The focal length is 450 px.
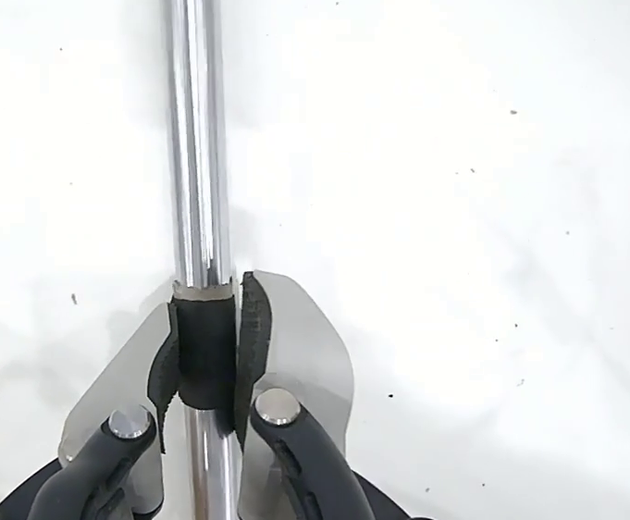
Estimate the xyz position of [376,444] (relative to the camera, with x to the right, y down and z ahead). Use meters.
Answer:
(0.019, 0.059, 0.142)

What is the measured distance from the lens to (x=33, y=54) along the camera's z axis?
120mm

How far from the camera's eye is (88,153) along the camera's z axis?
0.409ft

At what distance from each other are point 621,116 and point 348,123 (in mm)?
74

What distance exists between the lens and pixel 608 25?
131 millimetres

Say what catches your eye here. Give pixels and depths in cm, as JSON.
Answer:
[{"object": "white table", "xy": [533, 152], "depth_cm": 13.3}, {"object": "polished metal rod", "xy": [195, 103], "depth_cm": 11.9}]

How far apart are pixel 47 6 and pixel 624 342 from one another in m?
0.20

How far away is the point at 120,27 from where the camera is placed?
4.73 inches

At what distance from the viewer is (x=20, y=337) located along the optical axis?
130 mm

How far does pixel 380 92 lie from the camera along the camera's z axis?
5.06 inches

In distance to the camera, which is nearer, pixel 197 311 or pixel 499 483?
pixel 197 311

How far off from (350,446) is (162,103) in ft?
0.40

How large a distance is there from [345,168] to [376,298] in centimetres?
3.9

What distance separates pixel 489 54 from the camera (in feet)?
0.42

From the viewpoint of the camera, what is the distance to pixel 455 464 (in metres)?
0.14

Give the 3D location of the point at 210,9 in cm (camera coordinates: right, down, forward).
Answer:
(-2.8, -6.7, 11.9)
